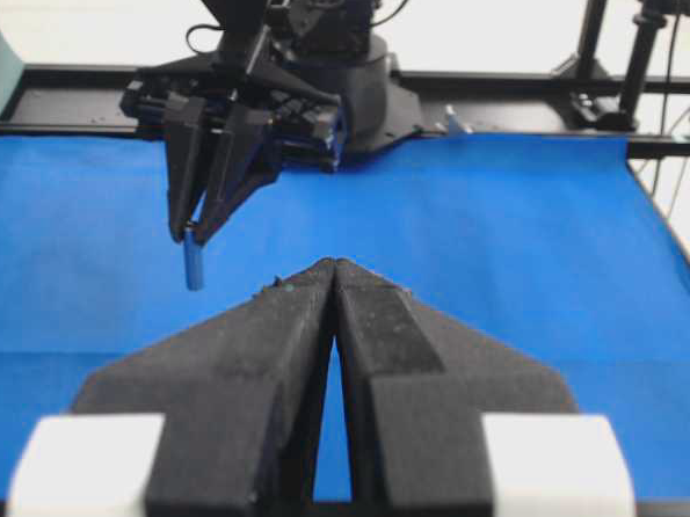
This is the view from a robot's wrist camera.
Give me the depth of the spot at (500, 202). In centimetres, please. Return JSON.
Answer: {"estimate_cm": 67.0}
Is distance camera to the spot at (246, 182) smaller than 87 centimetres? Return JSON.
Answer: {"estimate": true}
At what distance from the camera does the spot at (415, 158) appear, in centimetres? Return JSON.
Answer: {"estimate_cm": 71.9}
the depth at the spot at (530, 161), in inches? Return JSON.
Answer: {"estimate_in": 28.7}
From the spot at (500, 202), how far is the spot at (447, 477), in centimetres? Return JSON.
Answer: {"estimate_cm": 63.6}
